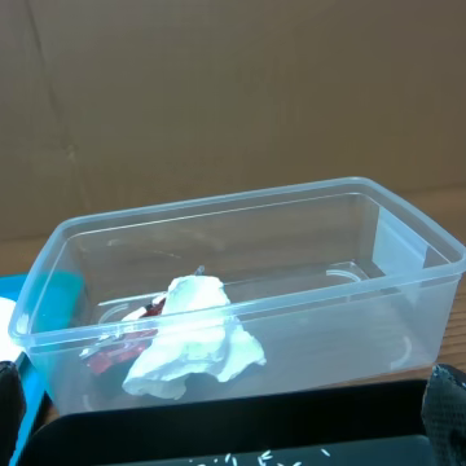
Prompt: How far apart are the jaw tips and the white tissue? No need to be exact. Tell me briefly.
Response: roughly 20 centimetres

